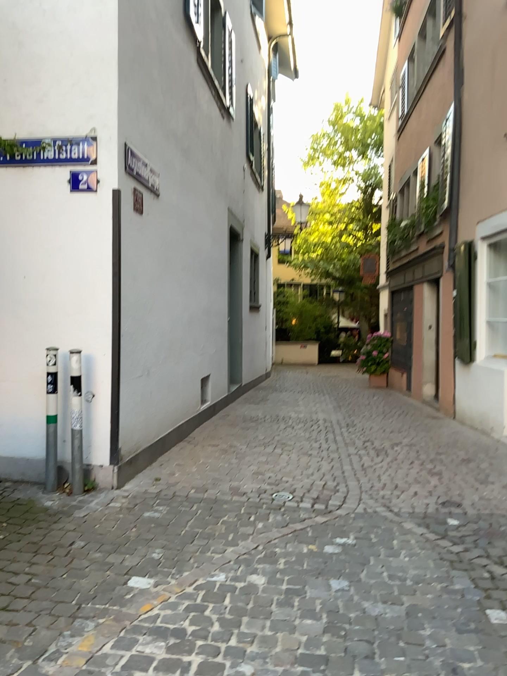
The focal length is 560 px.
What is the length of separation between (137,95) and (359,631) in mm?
3996

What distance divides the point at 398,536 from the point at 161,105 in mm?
3960

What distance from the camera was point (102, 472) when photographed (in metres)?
4.05

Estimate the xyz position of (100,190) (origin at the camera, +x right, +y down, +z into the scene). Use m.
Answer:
(-1.10, -1.02, 4.08)

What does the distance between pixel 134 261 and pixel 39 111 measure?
1.29 m

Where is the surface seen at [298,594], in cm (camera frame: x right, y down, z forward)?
(21, 122, 262)

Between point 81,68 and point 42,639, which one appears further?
point 81,68

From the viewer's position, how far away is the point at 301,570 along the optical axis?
287 cm

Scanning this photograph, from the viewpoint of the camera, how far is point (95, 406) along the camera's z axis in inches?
161

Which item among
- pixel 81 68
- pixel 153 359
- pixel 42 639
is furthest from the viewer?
pixel 153 359

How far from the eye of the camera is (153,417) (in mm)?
4949

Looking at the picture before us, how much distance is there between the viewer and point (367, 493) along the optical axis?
4.21 metres

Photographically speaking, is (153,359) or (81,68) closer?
(81,68)

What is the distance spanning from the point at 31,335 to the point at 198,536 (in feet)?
6.44

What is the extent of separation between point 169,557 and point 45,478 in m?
1.54

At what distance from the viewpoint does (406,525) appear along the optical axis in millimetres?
3553

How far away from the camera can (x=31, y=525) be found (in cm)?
335

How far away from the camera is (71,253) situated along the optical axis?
13.5 feet

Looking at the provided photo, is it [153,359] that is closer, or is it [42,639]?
[42,639]

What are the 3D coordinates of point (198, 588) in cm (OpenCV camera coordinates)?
(-26, 122, 265)

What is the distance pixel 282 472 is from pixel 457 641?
254 centimetres

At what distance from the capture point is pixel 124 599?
2.54 meters

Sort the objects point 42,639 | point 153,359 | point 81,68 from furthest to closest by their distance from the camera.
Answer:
1. point 153,359
2. point 81,68
3. point 42,639
